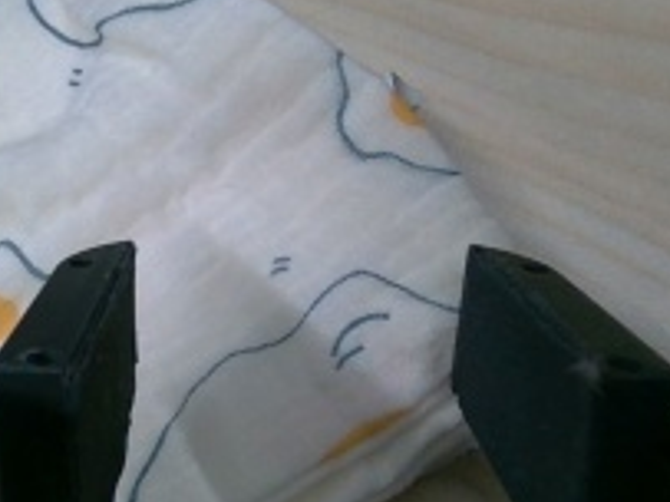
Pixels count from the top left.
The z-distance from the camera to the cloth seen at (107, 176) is 0.133 meters.
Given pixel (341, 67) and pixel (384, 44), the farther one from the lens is pixel (384, 44).
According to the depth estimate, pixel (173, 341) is 0.121 meters from the camera.
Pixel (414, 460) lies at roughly 0.112 meters from the camera.
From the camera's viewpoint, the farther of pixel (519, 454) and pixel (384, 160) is pixel (384, 160).
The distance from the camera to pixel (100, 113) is 0.138 meters.
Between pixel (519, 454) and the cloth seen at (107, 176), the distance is 0.089 meters.
